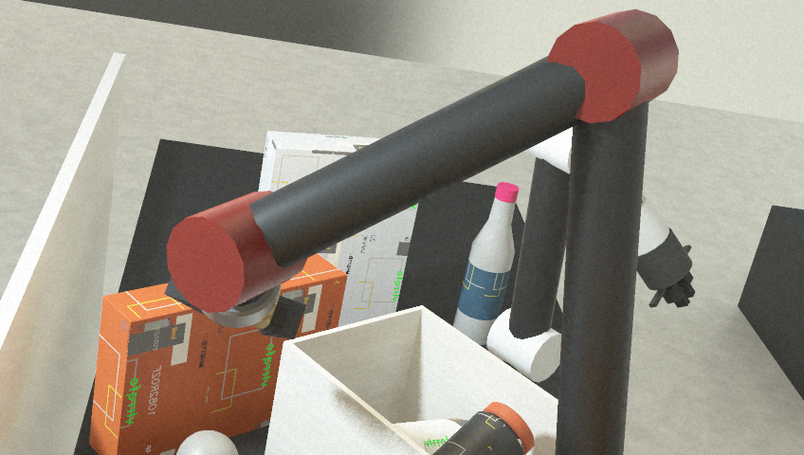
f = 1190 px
viewer distance to the bottle at (x=488, y=268) (feet) = 5
the spot at pixel (x=85, y=385) range from camera (feet) = 7
the box at (x=192, y=365) distance to camera (feet) = 4
farther from camera (the spot at pixel (x=215, y=194) vs the spot at pixel (x=547, y=420)) = spot at pixel (x=215, y=194)
the spot at pixel (x=252, y=427) z distance from camera (feet) = 5
lens-to-spot at pixel (x=269, y=351) distance (feet) = 4
measured depth of the spot at pixel (x=363, y=343) (feet) = 4
depth to the spot at pixel (x=467, y=372) (feet) = 4
